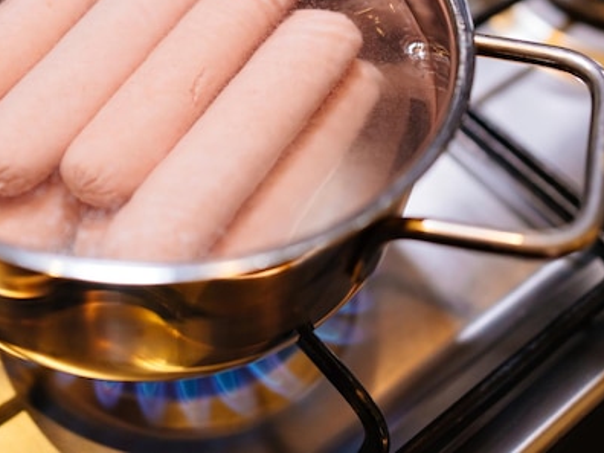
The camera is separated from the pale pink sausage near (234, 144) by 44.5 centimeters.
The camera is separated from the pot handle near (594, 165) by 41.8 centimeters.
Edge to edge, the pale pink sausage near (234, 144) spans 2.7 centimeters.
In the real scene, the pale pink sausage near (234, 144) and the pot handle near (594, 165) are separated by 11.0 centimeters, point to point.
